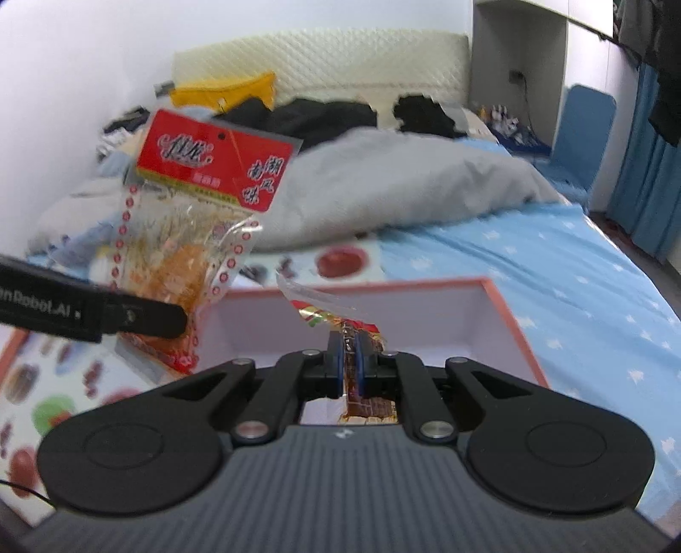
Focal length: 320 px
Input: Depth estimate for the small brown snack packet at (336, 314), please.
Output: 5.9 inches
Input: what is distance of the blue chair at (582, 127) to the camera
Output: 45.4 inches
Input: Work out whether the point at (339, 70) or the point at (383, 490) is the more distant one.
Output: the point at (339, 70)
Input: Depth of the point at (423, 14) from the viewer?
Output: 54.7 inches
